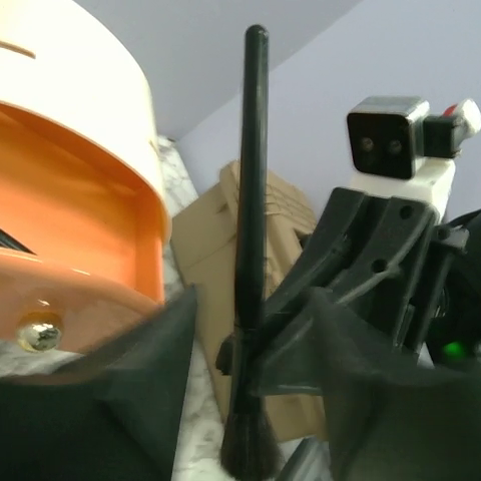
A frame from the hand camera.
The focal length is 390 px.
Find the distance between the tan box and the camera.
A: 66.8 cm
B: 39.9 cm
A
